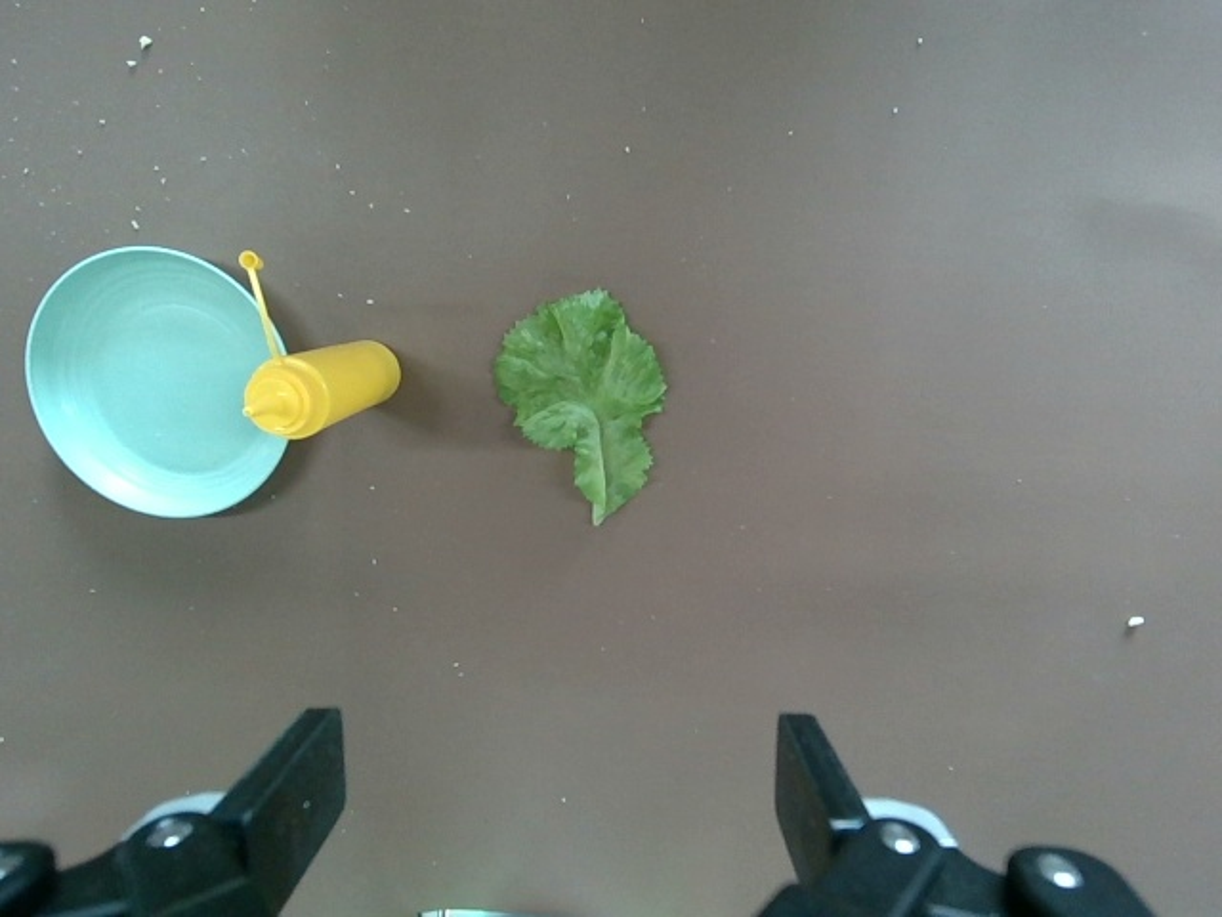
**Suppose the picture is reflected across a vertical line. Would the yellow bottle seen at [319, 388] then sit to the left or right of the lettuce?
a) left b) right**
b

**Would a robot that believes the yellow bottle seen at [319, 388] is further right than the lettuce in this view be mistaken?
a) no b) yes**
b

